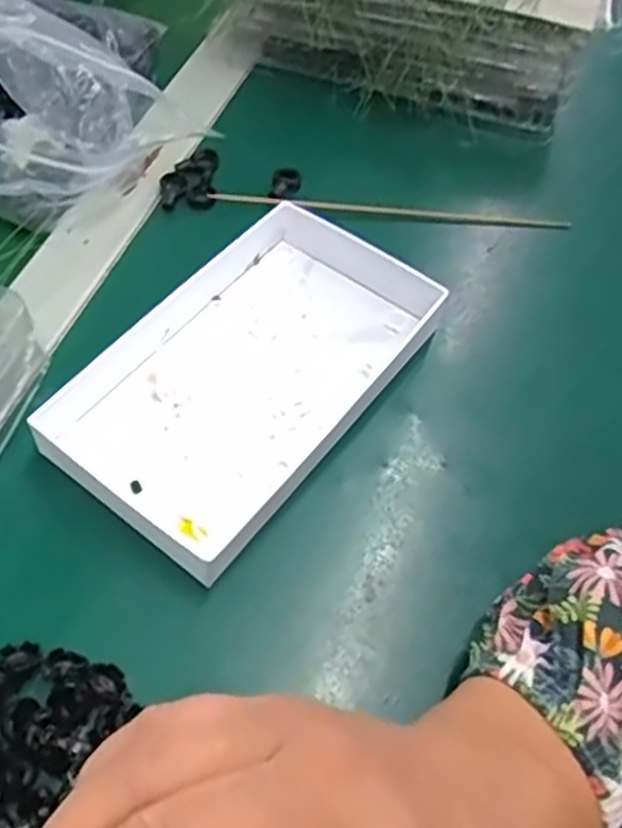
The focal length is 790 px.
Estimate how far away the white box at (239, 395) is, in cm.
36.3
